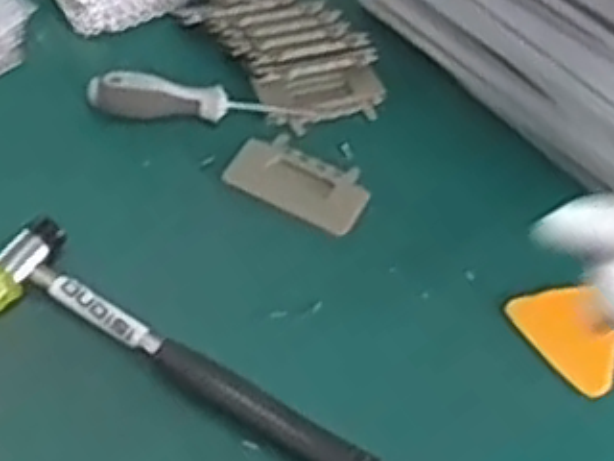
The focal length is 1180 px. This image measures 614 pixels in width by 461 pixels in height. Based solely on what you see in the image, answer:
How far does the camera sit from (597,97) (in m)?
0.707

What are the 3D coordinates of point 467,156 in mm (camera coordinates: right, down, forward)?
(106, -49, 783)

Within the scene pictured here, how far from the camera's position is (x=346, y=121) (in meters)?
0.778

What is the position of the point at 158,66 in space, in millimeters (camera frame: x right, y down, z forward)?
(-99, -109, 773)

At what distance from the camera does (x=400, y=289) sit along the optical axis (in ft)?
2.281

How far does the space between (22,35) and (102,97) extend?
0.082 m

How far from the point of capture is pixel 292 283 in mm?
701

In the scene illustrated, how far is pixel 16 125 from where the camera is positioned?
743mm

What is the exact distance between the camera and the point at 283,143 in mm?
757

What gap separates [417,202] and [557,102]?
0.106 metres

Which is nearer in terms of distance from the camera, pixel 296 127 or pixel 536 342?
pixel 536 342

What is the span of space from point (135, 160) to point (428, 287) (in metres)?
0.202

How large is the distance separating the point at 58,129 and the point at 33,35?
80 mm

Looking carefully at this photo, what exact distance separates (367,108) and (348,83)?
0.073ft

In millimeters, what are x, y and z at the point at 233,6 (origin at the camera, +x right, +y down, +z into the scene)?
(-50, -151, 785)

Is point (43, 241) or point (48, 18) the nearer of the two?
point (43, 241)

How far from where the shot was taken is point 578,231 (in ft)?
1.359

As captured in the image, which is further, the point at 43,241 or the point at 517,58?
the point at 517,58

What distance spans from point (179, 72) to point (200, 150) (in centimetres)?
6.1

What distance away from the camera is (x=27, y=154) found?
0.735m

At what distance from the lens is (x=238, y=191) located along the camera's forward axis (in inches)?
28.43
